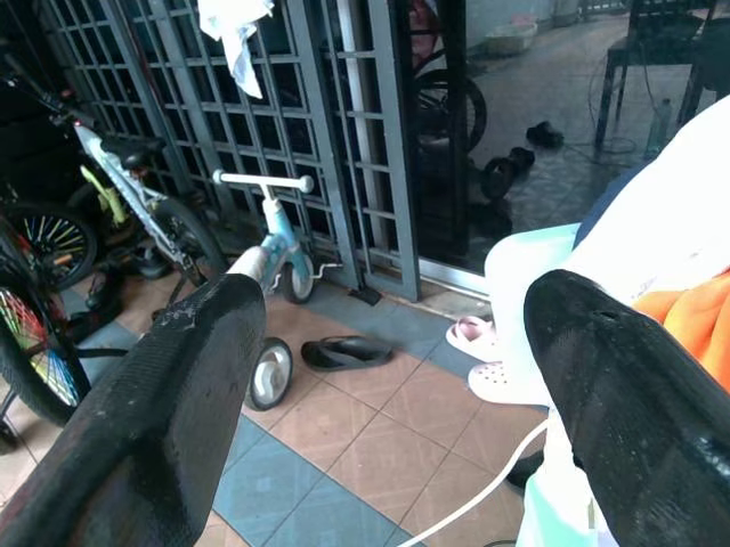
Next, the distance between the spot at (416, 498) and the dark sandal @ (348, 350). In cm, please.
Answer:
41.1
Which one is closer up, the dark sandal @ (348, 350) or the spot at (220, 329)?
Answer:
spot at (220, 329)
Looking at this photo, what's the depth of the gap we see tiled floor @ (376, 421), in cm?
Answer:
105.8
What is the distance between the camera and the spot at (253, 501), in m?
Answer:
0.943
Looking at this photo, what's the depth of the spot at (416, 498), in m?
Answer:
0.909
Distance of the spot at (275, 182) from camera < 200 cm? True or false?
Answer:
True
